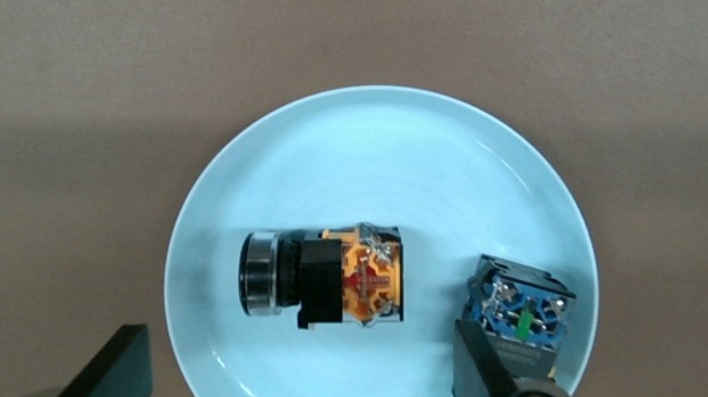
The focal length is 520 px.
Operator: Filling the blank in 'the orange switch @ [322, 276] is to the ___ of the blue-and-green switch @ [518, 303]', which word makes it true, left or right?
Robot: Left.
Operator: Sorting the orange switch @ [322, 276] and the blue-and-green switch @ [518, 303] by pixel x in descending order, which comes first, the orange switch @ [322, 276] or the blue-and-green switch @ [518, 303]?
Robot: The blue-and-green switch.
